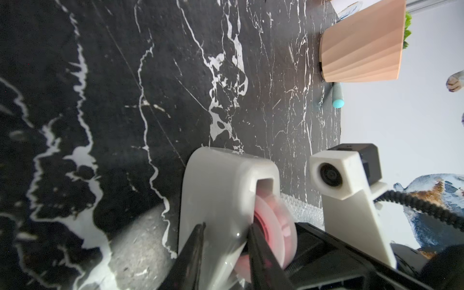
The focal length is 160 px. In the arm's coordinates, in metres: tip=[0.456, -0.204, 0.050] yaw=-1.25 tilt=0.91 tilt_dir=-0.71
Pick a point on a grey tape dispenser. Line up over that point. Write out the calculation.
Grey tape dispenser: pixel (226, 191)
Where the gripper would land: (226, 233)
Offset right in the picture: about -0.003 m
Offset up in the picture: about 0.025 m
Picture right, in the arm's axes = (cos(yaw), sin(yaw)) = (cos(-1.25), sin(-1.25)) = (0.315, -0.949)
Picture up, in the arm's axes = (-sin(yaw), cos(yaw)) = (0.949, 0.315)
Move = offset right * picture right + offset up * picture up = -0.003 * (0.315, -0.949) + 0.025 * (0.949, 0.315) = (0.023, 0.011) m
Target = tip + move = (0.456, -0.204) + (0.023, 0.011) = (0.479, -0.193) m
Distance to move = sqrt(0.023^2 + 0.011^2) = 0.025 m
Lined up already (within 0.02 m)? 0.025 >= 0.02, so no
